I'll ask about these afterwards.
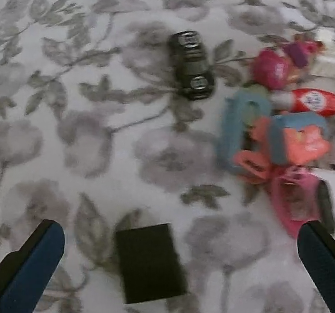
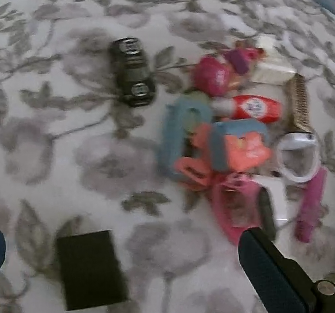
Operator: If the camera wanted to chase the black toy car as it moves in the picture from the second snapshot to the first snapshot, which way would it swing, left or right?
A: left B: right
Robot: B
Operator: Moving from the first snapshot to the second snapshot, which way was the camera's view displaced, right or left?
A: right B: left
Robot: A
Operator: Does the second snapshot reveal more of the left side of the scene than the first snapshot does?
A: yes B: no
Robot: B
